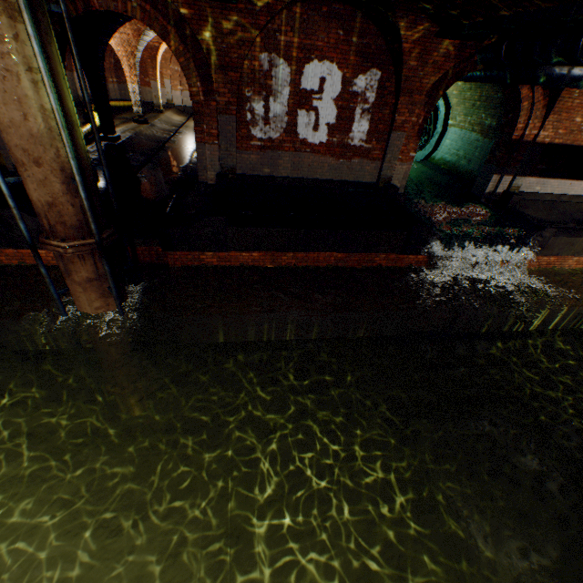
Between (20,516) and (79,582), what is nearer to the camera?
(79,582)

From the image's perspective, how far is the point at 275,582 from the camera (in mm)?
6148

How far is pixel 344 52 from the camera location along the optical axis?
7.52 meters

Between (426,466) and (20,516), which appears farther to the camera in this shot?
(426,466)

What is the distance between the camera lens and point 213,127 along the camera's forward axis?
7.99 m

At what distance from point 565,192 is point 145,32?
758 inches

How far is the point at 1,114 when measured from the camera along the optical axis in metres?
4.01

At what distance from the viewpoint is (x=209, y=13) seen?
608 cm

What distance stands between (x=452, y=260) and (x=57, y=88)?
10.3 meters

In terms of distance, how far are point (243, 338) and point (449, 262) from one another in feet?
24.0

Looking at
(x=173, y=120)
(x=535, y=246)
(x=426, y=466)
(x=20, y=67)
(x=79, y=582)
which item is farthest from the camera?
(x=173, y=120)

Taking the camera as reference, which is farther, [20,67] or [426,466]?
[426,466]

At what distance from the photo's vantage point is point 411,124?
8.70 meters

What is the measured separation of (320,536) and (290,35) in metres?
12.1

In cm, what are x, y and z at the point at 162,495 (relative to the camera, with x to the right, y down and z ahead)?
(-319, 504, 721)

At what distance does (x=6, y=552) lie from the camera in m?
6.02

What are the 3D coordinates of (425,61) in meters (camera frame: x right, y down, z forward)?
(3.38, -5.78, 7.33)

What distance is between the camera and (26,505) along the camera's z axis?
21.9ft

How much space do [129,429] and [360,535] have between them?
657 centimetres

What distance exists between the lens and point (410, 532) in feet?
23.1

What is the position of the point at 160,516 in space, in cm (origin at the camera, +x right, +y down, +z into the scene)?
(-308, 530, 688)

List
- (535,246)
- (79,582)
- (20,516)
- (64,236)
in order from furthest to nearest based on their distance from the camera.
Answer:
(535,246), (20,516), (79,582), (64,236)

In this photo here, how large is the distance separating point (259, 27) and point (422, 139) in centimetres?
1158
